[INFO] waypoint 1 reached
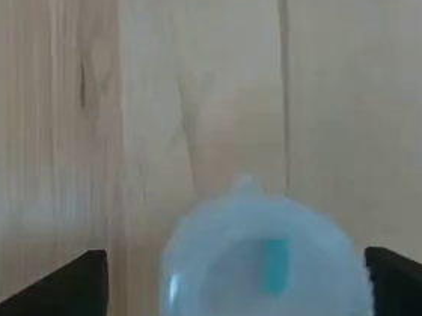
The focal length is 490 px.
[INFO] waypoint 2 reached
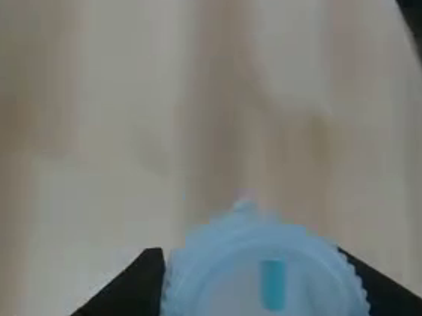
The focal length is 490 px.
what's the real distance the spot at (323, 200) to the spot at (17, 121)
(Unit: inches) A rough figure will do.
7 inches.
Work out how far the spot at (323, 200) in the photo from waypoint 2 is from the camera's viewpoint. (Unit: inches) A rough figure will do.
10 inches.
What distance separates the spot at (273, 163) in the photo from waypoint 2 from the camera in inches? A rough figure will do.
11 inches.
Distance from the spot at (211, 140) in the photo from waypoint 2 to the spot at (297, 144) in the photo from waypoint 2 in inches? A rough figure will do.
2 inches.
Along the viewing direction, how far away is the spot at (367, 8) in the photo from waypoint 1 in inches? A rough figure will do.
5 inches.
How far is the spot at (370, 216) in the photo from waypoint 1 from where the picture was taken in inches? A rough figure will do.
5 inches.
